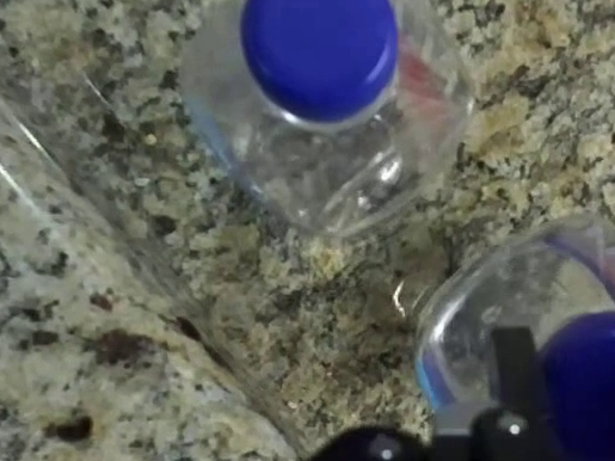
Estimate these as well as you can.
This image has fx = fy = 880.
1. How far from the camera would you say point [167, 429] is? I need it in inches. Round it.
9 inches
2. Let me know whether point [257, 280] is farther from the camera than 22 inches. Return a boolean.
false
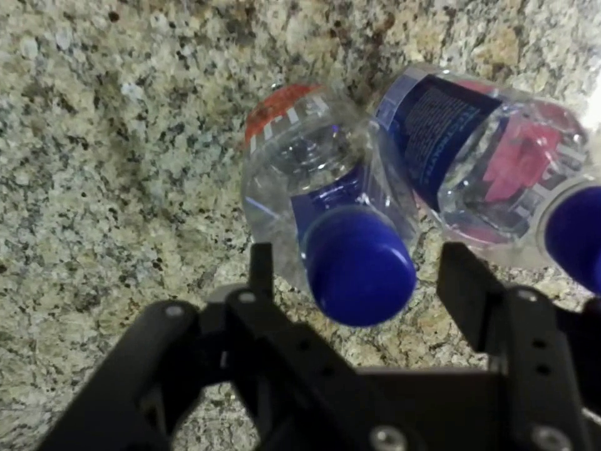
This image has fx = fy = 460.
3. How far from the camera would you say point [452, 43] is? I need it in inches. Round it.
11 inches
4. Let me know whether the upright bottle at pixel [313, 163] is farther from the camera than 3 inches. Return a boolean.
true
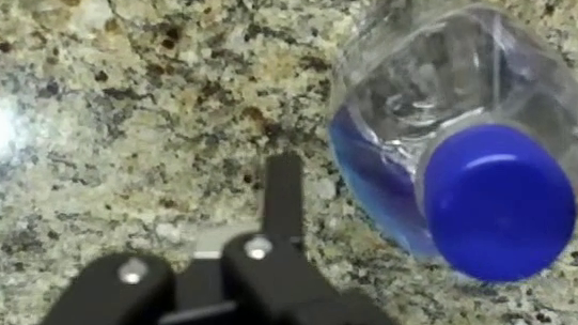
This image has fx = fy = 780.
5. How far from the camera would you say the blue cap at pixel [500, 202] is? I need it in inches. Round it.
6 inches
6. Let me know whether point [8, 2] is farther from the camera than 9 inches. Return a boolean.
true
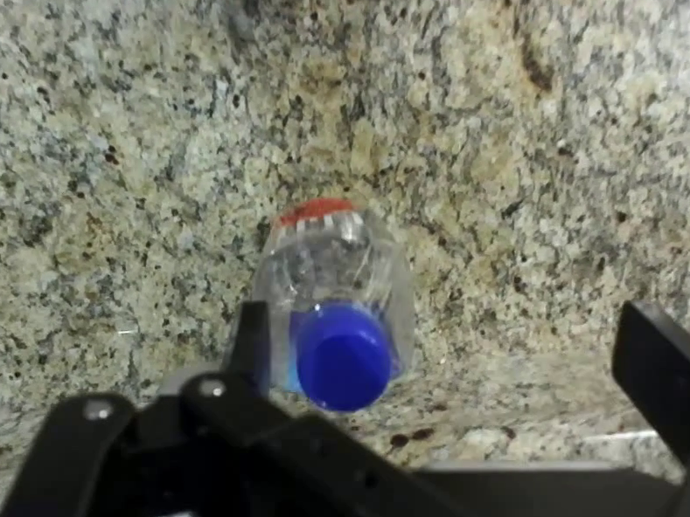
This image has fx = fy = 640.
7. How far from the camera would you say the blue cap at pixel [343, 361] is? I need it in inches. Round it.
8 inches
8. Let me know whether point [173, 434] is farther from the camera than 3 inches. Return a boolean.
true
